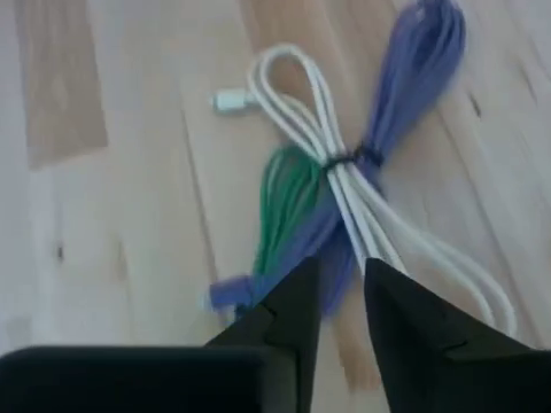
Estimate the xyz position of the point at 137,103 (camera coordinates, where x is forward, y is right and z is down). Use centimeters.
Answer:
(20.2, -7.2, -5.4)

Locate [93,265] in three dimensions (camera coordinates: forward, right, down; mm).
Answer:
(186, -86, 28)

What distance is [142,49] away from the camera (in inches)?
8.27

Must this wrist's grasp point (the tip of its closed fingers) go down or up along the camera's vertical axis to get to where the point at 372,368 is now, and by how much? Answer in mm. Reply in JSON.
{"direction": "down", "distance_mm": 46}

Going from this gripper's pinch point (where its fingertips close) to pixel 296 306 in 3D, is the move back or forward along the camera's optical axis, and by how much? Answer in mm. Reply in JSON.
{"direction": "back", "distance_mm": 34}

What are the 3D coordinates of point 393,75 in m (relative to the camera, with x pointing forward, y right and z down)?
(0.166, 0.054, -0.060)

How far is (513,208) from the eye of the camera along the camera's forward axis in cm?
14.9

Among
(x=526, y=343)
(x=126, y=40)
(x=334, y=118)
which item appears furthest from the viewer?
(x=126, y=40)

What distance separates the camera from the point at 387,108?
16.3 cm

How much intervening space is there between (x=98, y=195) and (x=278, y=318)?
0.16 metres

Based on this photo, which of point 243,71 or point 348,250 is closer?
point 348,250

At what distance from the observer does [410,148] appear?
0.540ft

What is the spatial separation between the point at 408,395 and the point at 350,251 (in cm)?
8.9

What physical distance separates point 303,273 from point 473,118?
121 millimetres

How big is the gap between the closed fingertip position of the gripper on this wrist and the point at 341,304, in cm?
5.3

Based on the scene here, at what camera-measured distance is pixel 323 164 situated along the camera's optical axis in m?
0.16

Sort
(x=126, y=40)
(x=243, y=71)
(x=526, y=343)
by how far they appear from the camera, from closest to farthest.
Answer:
1. (x=526, y=343)
2. (x=243, y=71)
3. (x=126, y=40)

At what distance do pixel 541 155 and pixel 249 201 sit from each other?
0.13m

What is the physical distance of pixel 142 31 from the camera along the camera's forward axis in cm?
21.3

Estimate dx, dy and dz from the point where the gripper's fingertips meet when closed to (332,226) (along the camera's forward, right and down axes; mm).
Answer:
(51, 4, -11)

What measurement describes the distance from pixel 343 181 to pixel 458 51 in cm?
8.3

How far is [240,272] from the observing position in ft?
0.55

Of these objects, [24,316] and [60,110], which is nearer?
[24,316]

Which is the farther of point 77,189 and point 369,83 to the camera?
point 77,189

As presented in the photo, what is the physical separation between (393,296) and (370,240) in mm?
75

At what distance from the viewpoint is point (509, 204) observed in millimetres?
149

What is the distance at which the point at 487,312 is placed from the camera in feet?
0.46
